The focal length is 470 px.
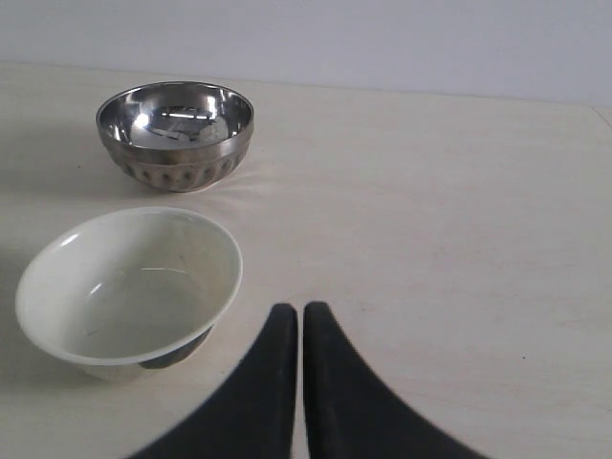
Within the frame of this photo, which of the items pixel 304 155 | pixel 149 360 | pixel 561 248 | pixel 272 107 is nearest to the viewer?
pixel 149 360

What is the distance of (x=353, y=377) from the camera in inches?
3.21

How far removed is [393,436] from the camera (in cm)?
6.4

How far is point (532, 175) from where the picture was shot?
0.51 m

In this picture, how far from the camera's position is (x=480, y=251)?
15.92 inches

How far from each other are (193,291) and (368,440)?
0.29 m

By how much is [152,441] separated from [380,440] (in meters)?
0.24

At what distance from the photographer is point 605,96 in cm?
65.9

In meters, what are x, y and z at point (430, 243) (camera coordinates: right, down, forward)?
(0.109, 0.029, 0.409)

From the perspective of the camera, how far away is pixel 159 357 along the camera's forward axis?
250 millimetres

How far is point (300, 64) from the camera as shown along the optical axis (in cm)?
65.5

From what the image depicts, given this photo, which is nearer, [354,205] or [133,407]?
[133,407]

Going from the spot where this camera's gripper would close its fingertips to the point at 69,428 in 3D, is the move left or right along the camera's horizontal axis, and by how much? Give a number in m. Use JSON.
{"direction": "left", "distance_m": 0.130}

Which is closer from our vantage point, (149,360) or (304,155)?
(149,360)

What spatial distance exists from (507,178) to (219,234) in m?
0.33

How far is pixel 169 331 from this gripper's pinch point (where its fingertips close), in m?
0.22

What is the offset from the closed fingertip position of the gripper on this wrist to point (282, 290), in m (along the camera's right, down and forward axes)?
(-0.016, 0.028, 0.235)

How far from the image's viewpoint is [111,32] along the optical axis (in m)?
0.64

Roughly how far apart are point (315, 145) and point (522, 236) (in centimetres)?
23.5

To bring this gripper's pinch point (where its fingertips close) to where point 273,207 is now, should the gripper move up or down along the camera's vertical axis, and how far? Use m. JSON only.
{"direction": "up", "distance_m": 0.034}

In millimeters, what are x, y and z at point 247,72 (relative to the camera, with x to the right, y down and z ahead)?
(-81, -195, 667)

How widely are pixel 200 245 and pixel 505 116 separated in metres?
0.48

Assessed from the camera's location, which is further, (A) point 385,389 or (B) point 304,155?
(B) point 304,155

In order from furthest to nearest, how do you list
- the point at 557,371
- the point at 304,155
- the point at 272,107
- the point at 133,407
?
1. the point at 272,107
2. the point at 304,155
3. the point at 557,371
4. the point at 133,407

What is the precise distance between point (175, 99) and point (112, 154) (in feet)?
0.33

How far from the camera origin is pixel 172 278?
1.144 feet

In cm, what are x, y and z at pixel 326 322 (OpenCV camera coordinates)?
(0.5, 2.5, 10.4)
